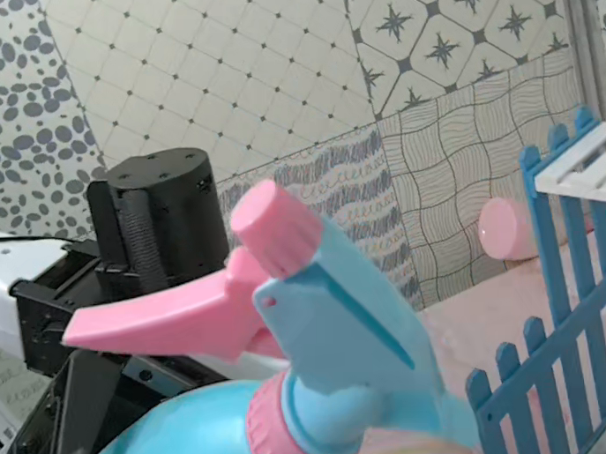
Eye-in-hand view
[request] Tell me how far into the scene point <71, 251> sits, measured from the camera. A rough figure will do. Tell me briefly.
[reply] Depth: 396 mm.
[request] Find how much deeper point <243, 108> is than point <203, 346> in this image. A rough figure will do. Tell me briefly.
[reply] Roughly 618 mm.
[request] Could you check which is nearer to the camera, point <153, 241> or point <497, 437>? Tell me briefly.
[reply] Point <153, 241> sits closer.
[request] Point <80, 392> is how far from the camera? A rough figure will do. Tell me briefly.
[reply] Approximately 255 mm.
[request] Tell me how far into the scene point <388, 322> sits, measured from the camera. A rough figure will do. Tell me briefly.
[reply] About 138 mm from the camera.
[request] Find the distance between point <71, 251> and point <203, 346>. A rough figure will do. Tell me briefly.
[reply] Looks like 277 mm.
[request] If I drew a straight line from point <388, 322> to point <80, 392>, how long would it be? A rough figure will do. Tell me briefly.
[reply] About 165 mm apart.
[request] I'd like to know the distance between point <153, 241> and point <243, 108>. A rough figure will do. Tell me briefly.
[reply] I'd say 467 mm.
